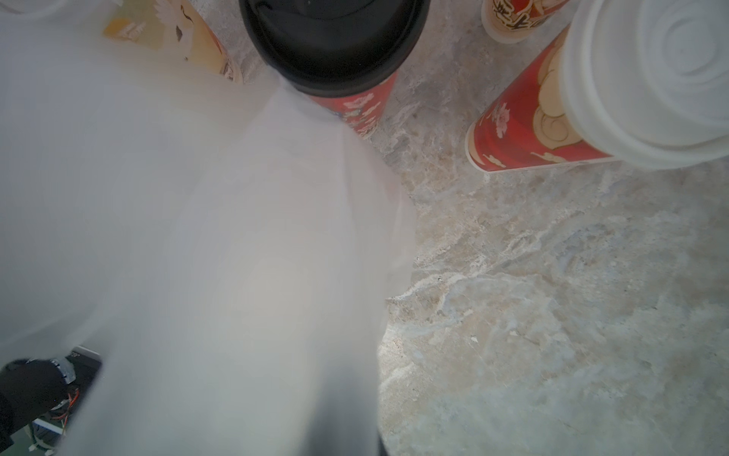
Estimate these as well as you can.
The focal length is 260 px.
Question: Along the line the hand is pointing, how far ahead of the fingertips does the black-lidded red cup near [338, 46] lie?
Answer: 7.0 cm

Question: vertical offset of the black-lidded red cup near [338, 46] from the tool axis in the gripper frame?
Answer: up: 10.4 cm

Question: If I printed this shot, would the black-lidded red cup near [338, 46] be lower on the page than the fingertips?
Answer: no

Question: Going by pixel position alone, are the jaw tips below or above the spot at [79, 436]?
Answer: above

